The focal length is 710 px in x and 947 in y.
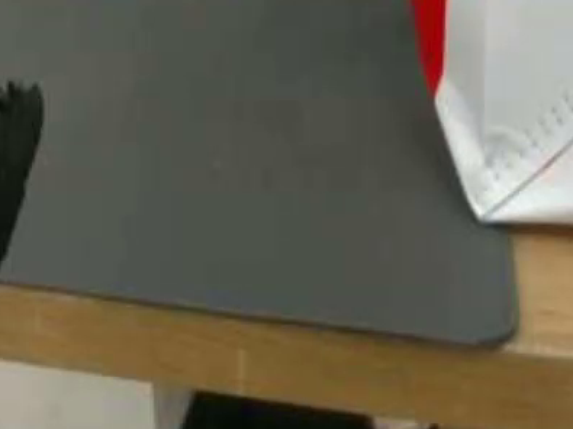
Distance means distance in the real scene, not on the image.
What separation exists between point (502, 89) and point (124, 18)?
0.331 meters

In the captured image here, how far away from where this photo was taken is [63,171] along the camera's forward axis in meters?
0.310

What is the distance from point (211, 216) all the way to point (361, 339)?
83 mm

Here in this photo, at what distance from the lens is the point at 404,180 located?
11.52 inches

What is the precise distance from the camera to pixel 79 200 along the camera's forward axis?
0.291 meters

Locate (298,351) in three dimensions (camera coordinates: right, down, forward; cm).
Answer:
(0.4, 3.2, 22.6)

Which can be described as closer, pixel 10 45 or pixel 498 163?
pixel 498 163

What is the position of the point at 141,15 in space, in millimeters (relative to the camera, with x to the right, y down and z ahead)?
(-105, -109, 503)

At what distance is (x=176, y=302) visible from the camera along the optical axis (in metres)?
0.233

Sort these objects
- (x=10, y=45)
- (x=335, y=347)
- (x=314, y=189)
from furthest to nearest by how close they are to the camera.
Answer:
(x=10, y=45), (x=314, y=189), (x=335, y=347)

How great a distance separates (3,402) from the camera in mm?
1239

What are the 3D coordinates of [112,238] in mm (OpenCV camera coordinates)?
(-65, 6, 266)

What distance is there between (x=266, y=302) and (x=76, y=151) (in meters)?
0.138

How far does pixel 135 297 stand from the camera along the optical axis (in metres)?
0.237

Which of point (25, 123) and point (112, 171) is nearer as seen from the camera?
point (25, 123)

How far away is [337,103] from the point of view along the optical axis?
36.3cm

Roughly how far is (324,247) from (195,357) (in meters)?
0.055

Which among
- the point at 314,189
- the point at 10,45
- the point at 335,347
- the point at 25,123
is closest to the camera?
the point at 25,123

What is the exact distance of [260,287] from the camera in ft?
0.783

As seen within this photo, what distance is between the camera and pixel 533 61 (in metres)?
0.232

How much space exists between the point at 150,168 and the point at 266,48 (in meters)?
0.148

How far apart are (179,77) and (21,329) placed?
175mm

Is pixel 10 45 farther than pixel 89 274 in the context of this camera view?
Yes
